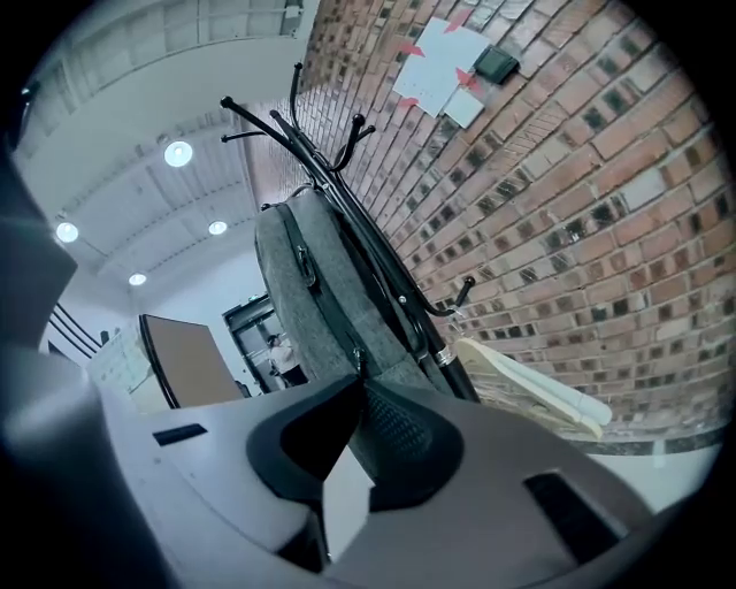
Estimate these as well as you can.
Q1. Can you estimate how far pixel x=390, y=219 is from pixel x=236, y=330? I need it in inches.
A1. 181.3 in

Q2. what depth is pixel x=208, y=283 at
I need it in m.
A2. 3.535 m

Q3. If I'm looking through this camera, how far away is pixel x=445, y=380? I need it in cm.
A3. 24.1 cm

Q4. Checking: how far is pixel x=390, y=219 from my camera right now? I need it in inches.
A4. 29.0 in

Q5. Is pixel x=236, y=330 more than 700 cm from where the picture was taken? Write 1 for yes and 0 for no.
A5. 0

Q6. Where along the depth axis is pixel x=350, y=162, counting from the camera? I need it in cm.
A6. 73.5 cm

